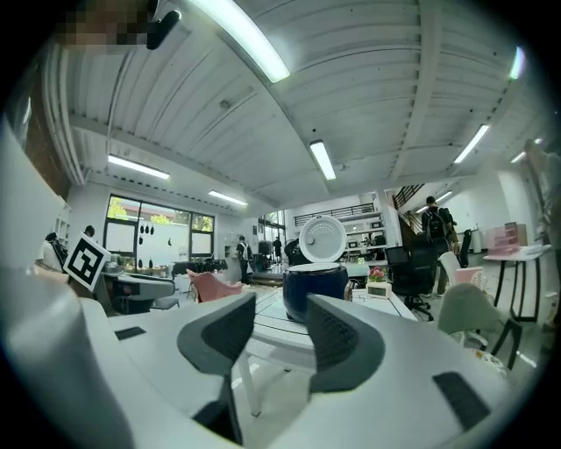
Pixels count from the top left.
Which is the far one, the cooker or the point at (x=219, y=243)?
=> The point at (x=219, y=243).
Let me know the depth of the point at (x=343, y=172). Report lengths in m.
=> 2.89 meters.
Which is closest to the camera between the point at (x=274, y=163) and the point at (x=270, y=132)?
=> The point at (x=270, y=132).
